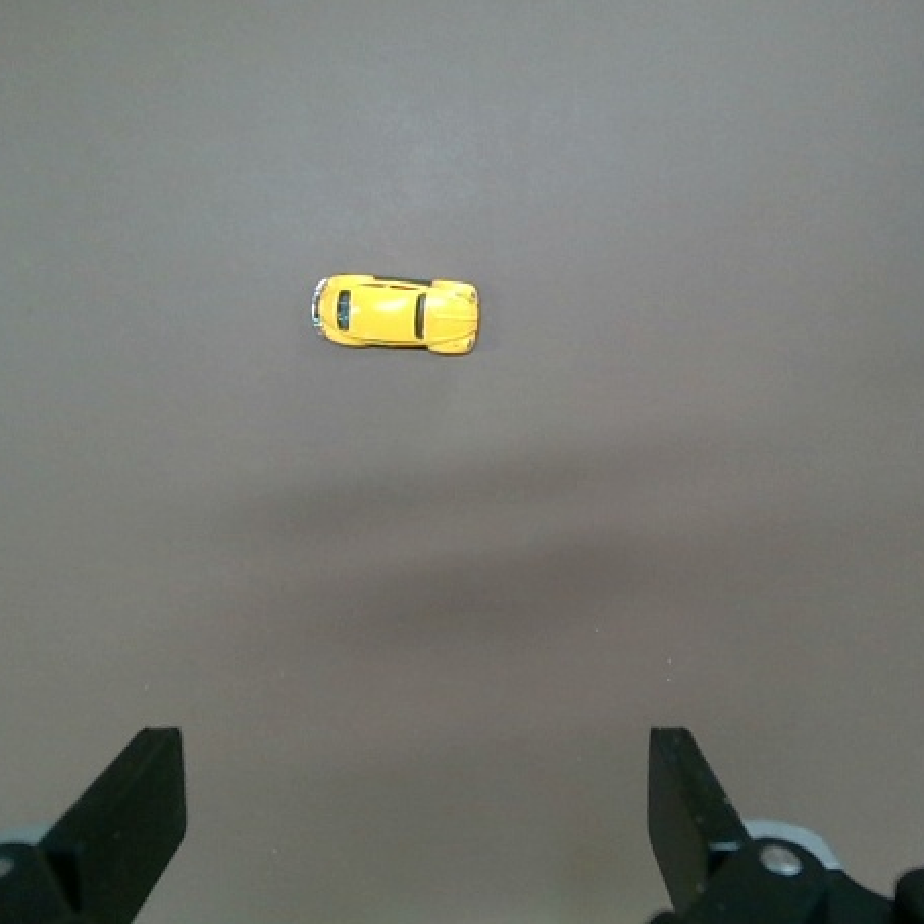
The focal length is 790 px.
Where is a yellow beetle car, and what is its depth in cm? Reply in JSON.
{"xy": [396, 315], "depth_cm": 50.5}
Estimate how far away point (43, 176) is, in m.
0.515
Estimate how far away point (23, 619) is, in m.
0.578
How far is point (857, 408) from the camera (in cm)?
55.4
